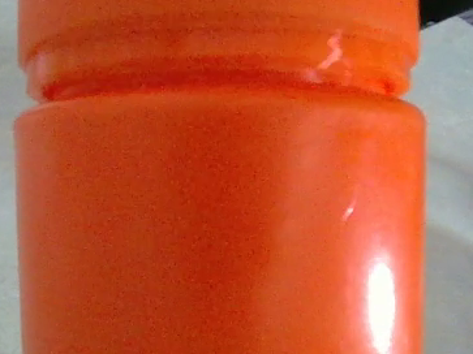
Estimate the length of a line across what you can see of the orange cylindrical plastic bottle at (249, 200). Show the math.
Actual span: about 5.3 cm
Edge pixels: (18, 200), (422, 200)
Span in the image = 422 - 18 = 404 px
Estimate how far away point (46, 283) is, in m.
0.06
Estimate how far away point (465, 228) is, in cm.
39.0
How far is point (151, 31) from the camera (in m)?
0.06
